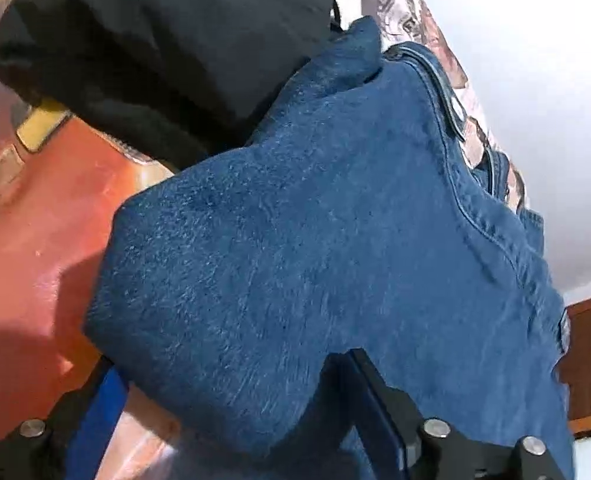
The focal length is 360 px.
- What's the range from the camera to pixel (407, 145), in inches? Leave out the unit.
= 6.6
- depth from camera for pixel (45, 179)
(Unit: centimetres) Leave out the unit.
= 13.4
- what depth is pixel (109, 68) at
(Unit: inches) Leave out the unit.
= 5.7
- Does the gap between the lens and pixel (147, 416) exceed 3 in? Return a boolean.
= True
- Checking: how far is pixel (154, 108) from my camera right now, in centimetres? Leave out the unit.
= 16.2
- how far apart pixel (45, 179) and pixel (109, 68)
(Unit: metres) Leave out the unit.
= 0.062
